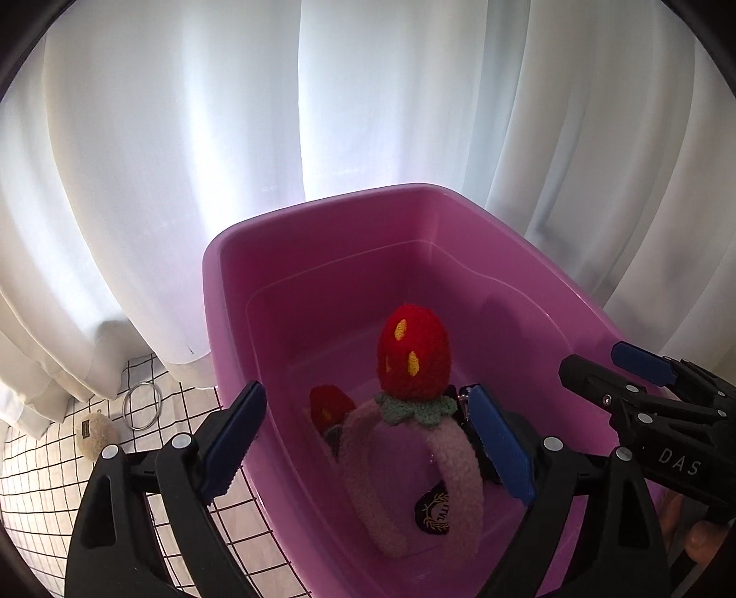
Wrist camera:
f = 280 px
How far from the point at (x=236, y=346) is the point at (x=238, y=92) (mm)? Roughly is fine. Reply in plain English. In the real scene, the point at (x=238, y=92) and the point at (x=236, y=346) are separated by 200mm, point to point.
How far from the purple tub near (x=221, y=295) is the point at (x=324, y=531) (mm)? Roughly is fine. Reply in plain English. In the real scene, the point at (x=324, y=531) and the purple tub near (x=221, y=295) are separated by 144mm, point to point.
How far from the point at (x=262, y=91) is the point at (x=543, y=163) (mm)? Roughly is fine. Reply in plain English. In the real scene, the point at (x=543, y=163) and the point at (x=262, y=91) are separated by 334mm, point to point.
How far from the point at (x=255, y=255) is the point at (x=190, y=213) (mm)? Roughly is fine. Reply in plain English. In the real scene, the point at (x=190, y=213) and the point at (x=255, y=255) are separated by 71mm, point to point.
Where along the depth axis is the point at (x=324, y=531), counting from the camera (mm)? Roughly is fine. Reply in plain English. The point at (x=324, y=531) sits 97mm from the camera.
